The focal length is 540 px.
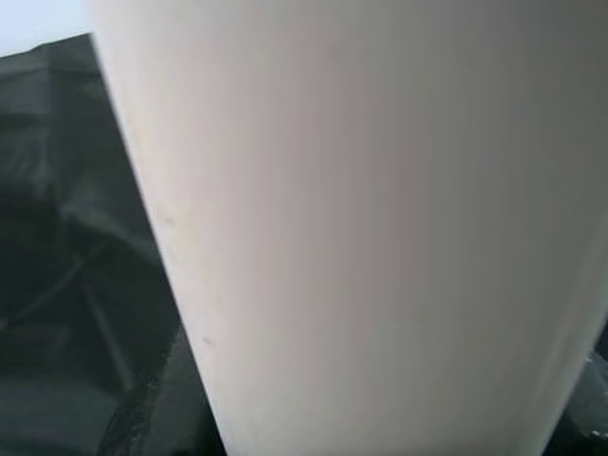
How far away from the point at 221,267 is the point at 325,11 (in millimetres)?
27

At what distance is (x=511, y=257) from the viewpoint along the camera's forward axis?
0.050m

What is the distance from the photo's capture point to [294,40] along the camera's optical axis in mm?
45

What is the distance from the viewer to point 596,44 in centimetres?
4.3

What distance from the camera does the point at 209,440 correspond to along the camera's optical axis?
0.061 m

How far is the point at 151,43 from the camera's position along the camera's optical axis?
0.048 m

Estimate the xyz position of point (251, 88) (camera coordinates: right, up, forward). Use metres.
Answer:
(-0.005, 0.012, 0.046)

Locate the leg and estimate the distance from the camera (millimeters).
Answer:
(384,203), 47 millimeters

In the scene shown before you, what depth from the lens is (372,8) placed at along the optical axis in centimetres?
4.4

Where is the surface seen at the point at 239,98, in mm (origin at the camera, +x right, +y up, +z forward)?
(-6, 11, 46)

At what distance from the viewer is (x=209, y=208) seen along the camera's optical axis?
52 mm

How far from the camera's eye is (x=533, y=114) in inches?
1.75
